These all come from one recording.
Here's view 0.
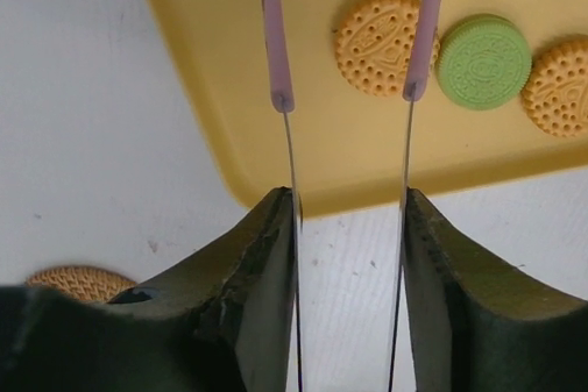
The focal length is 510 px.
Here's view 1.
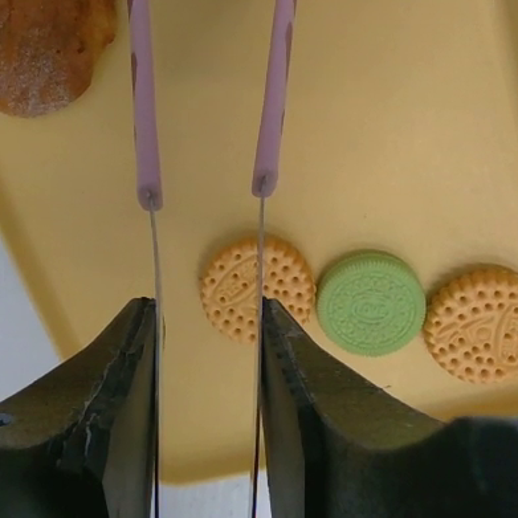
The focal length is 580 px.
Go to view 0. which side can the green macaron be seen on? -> right
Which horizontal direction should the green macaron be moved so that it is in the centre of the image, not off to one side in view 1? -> left
